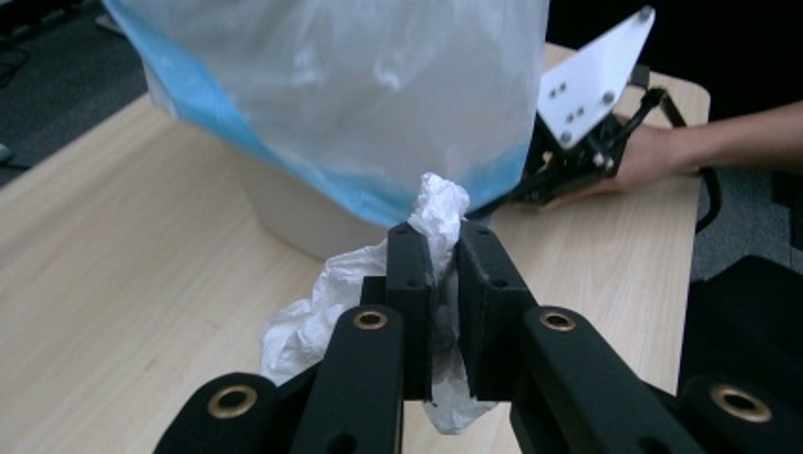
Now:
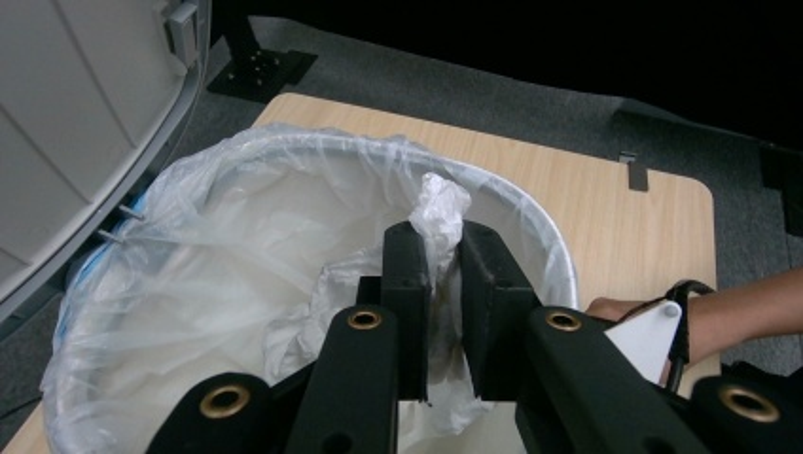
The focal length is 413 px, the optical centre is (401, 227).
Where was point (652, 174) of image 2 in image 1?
[654, 75]
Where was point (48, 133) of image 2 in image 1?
out of view
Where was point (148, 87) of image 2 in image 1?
out of view
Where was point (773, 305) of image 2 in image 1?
[750, 125]
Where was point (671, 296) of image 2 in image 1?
[652, 92]
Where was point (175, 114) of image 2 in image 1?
out of view
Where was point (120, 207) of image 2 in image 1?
out of view
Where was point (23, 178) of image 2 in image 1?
out of view
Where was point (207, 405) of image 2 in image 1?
on the gripper
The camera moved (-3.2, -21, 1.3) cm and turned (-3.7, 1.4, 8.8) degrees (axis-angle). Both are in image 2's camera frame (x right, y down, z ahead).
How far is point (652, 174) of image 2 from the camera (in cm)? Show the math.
In image 1: (654, 75)
Lens distortion: small
With the camera's turn undone = (654, 75) rotated by (3.7, -1.4, -8.8) degrees = (619, 9)
Parallax in y = 9 - 174 = -165 px
Pixels from centre = 9 - 227 = -218 px
Depth = (focal length * move down - pixels from centre * move ahead) / parallax = (413 * (-21) - (-218) * 1.3) / (-165) = (-8673 - (-283.4)) / (-165) = -8389.6 / (-165) = 50.8 cm
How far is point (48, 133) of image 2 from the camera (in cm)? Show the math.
In image 1: out of view, so can't triangulate
Depth: about 14.6 cm
